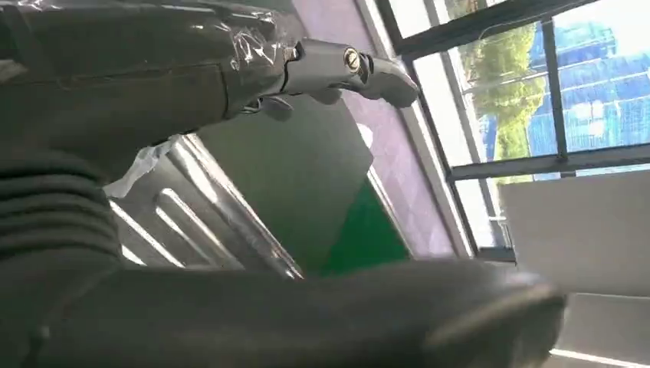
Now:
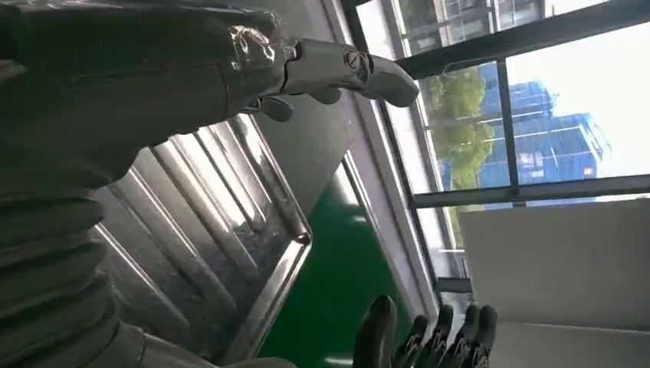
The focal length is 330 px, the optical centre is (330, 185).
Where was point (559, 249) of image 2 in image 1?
[613, 219]
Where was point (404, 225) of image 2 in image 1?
[442, 199]
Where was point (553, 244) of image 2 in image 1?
[606, 214]
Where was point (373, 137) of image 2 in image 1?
[406, 113]
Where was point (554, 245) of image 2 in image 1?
[607, 215]
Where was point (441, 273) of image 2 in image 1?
[485, 242]
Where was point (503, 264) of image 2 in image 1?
[550, 234]
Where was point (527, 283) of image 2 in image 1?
[576, 253]
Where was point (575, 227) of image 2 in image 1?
[633, 196]
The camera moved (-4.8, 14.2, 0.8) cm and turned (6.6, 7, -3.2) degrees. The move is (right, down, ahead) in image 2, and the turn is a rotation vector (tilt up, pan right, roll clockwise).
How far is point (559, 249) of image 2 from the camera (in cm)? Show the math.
Same point in image 1: (613, 219)
Lens distortion: small
With the camera's turn undone = (613, 219) rotated by (-6.6, -7, 3.2) degrees = (551, 267)
Disparity in y = 267 - 249 = 18 px
Pixels from centre = 267 - 185 = 82 px
Depth = (focal length * move down - pixels from centre * move ahead) / disparity = (330 * 14.2 - 82 * 0.8) / 18 = (4686 - 65.6) / 18 = 4620.4 / 18 = 256.7 cm
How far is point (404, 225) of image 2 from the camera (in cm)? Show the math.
Same point in image 1: (442, 199)
Lens distortion: small
With the camera's turn undone = (442, 199) rotated by (-6.6, -7, 3.2) degrees = (398, 241)
Disparity in y = 241 - 225 = 16 px
Pixels from centre = 241 - 185 = 56 px
Depth = (focal length * move down - pixels from centre * move ahead) / disparity = (330 * 14.2 - 56 * 0.8) / 16 = (4686 - 44.8) / 16 = 4641.2 / 16 = 290.1 cm
